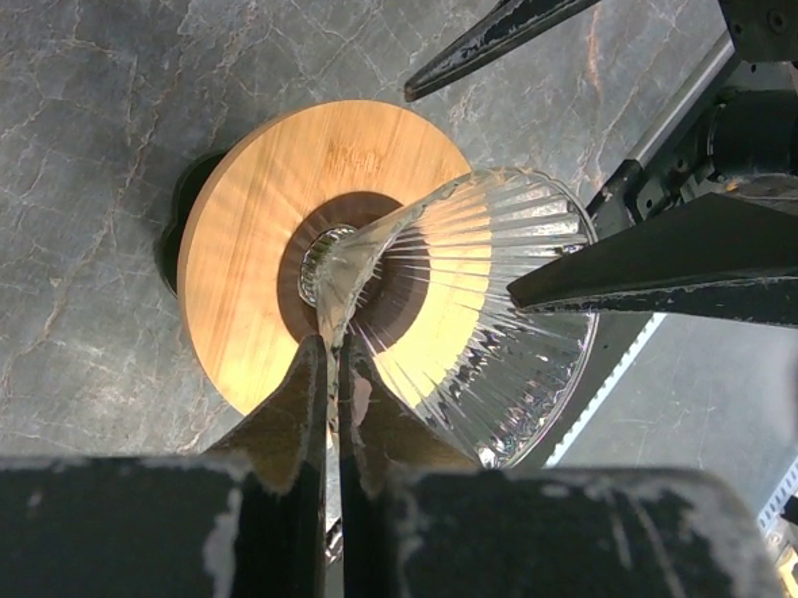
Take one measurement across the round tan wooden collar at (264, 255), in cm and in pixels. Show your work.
True size ≈ 10.1 cm
Endpoints: (190, 338), (397, 107)
Size in pixels = √((397 - 190)² + (338 - 107)²) = 310 px
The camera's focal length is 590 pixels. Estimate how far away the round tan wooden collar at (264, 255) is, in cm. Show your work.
Depth = focal length × true size / size in pixels = 590 × 10.1 / 310 = 19.2 cm
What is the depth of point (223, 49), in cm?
25.7
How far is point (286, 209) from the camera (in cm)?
18.5
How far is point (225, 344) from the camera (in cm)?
18.5
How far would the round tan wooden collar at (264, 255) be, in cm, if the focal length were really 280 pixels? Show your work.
Depth = focal length × true size / size in pixels = 280 × 10.1 / 310 = 9.1 cm
